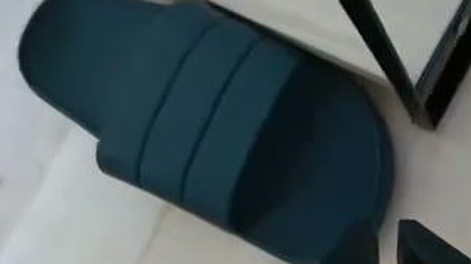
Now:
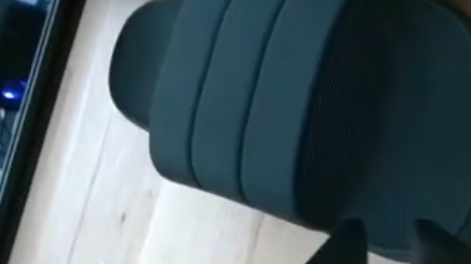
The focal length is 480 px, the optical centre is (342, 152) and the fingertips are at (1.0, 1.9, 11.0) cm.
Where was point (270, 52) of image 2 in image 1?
[226, 100]
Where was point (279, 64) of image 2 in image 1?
[233, 109]
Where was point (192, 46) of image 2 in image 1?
[154, 71]
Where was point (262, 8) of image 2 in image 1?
[225, 60]
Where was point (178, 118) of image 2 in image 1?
[132, 129]
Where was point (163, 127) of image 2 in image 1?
[116, 131]
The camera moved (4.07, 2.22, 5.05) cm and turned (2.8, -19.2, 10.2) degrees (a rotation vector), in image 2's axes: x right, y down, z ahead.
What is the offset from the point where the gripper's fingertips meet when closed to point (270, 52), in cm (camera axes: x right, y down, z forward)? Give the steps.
Match in image 1: (226, 100)
Lens distortion: small
Without the rotation = (226, 100) rotated by (-2.8, 19.2, -10.2) degrees = (383, 131)
Disparity in x = 383 − 270 = 113 px
Pixels from centre = 383 − 342 = 41 px
Depth = (focal length × move right − pixels from centre × move ahead) ÷ disparity = (480 × 4.07 − 41 × 5.05) ÷ 113 = (1953.6 − 207.05) ÷ 113 = 1746.55 ÷ 113 = 15.5 cm
Right of the camera = (x − centre x) × depth ÷ focal length = (270 − 342) × 15.5 ÷ 480 = -2.3 cm
Down from the camera = (y − centre y) × depth ÷ focal length = (52 − 152) × 15.5 ÷ 480 = -3.2 cm
From the fingertips = (right, down, depth) − fingertips = (-2.3, -3.2, 15.5) − (1.0, 1.9, 11.0) = (-3.3, -5.1, 4.5) cm
Between the fingers? no
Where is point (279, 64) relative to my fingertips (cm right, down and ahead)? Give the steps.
Match in image 1: (233, 109)
Lens distortion: small
Without the rotation = (233, 109) rotated by (-2.8, 19.2, -10.2) degrees = (391, 139)
Disparity in x = 391 − 279 = 112 px
Pixels from centre = 391 − 342 = 49 px
Depth = (focal length × move right − pixels from centre × move ahead) ÷ disparity = (480 × 4.07 − 49 × 5.05) ÷ 112 = (1953.6 − 247.45) ÷ 112 = 1706.15 ÷ 112 = 15.2 cm
Right of the camera = (x − centre x) × depth ÷ focal length = (279 − 342) × 15.2 ÷ 480 = -2.0 cm
Down from the camera = (y − centre y) × depth ÷ focal length = (64 − 152) × 15.2 ÷ 480 = -2.8 cm
From the fingertips = (right, down, depth) − fingertips = (-2.0, -2.8, 15.2) − (1.0, 1.9, 11.0) = (-3.0, -4.7, 4.2) cm
Between the fingers? no
